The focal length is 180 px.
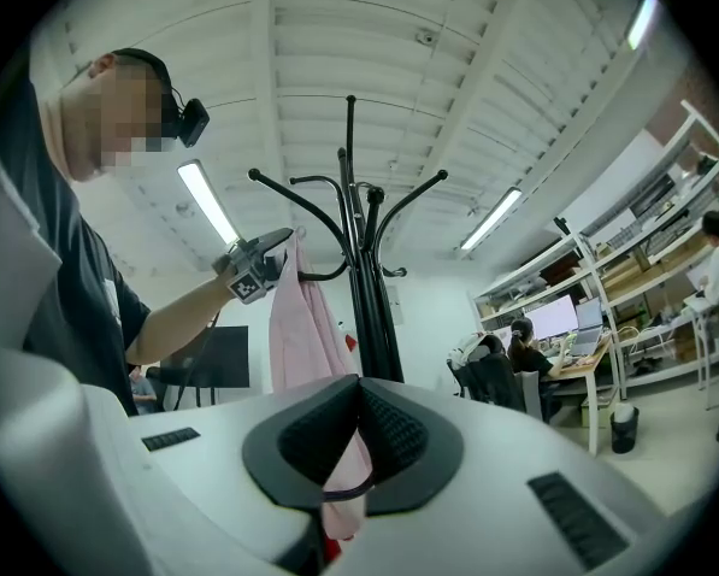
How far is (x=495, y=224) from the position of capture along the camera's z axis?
2606 millimetres

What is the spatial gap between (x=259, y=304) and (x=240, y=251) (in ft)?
7.885

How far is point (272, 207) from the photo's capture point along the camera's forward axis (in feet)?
6.274

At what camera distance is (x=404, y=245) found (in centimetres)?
303.0

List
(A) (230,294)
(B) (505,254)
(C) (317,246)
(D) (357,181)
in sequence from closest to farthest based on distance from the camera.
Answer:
(A) (230,294), (D) (357,181), (C) (317,246), (B) (505,254)

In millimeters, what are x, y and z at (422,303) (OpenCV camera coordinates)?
(935, 225, 2641)

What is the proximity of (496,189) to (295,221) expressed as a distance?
2.728 metres

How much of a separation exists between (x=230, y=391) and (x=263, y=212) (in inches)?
88.49

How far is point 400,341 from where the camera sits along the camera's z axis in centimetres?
229.4

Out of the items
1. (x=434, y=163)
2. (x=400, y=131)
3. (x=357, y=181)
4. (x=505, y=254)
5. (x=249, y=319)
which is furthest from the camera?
(x=505, y=254)

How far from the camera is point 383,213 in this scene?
2282mm

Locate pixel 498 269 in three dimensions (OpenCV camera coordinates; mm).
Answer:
(3097, -424, 3503)

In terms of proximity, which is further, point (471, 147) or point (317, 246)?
point (317, 246)

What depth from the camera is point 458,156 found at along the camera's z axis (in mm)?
1555

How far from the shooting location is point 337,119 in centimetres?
117.1

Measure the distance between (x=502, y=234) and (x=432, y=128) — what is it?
2.527m

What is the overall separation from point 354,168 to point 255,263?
1.722 m

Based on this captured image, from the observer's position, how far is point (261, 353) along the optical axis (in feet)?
7.003

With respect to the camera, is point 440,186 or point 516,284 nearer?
point 440,186

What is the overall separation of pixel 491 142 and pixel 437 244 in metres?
1.887

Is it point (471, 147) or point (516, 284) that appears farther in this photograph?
point (516, 284)

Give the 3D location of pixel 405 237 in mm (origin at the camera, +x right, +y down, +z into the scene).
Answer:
(671, -736, 2590)

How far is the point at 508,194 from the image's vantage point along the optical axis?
155.1cm
